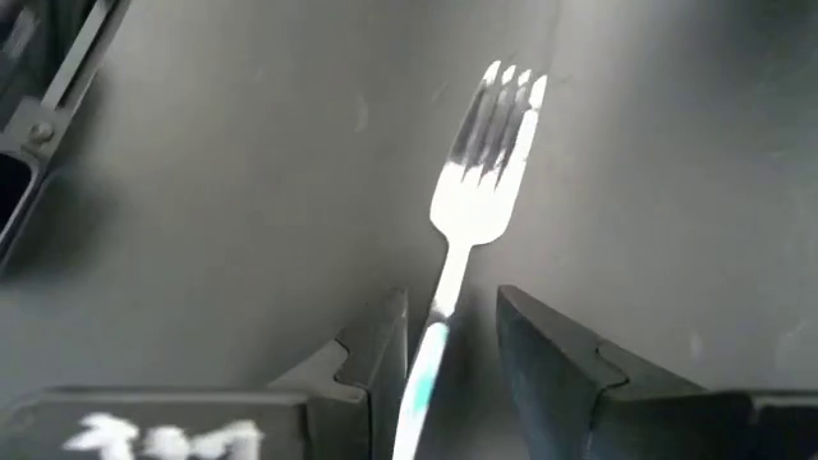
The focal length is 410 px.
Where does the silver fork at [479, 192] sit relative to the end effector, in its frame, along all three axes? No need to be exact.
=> To get to the silver fork at [479, 192]: 1 cm right, 2 cm up and 4 cm forward.
